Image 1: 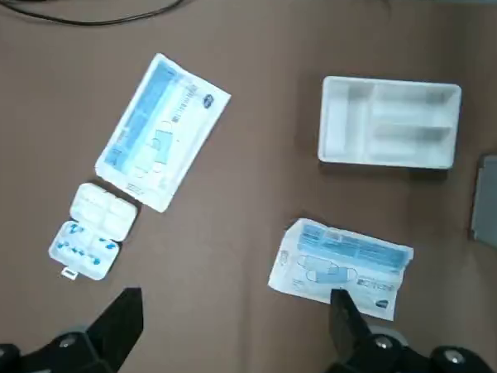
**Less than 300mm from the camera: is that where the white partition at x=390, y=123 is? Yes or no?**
no

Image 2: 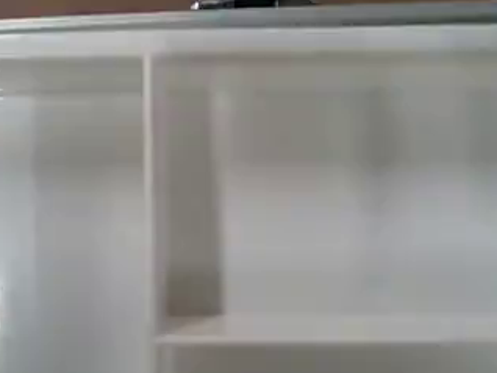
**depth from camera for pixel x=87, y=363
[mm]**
about 171mm

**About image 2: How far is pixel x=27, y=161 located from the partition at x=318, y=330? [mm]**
about 98mm

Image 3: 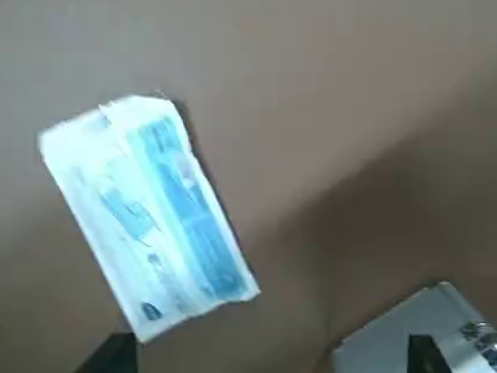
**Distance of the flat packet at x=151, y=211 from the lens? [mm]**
about 489mm

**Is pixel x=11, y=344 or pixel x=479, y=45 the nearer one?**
pixel x=479, y=45

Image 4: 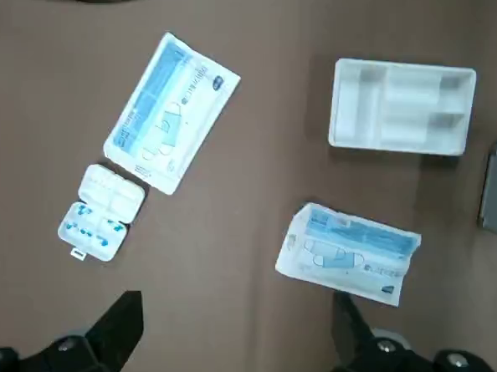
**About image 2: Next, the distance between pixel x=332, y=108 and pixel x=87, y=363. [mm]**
about 104mm

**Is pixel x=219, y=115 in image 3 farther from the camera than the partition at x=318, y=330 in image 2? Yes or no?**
yes

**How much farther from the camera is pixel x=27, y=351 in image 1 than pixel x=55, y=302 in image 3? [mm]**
90mm

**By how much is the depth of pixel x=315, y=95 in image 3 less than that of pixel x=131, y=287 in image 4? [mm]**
151mm

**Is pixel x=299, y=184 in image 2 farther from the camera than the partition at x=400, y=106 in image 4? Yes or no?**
no

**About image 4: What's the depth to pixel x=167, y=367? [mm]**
about 638mm

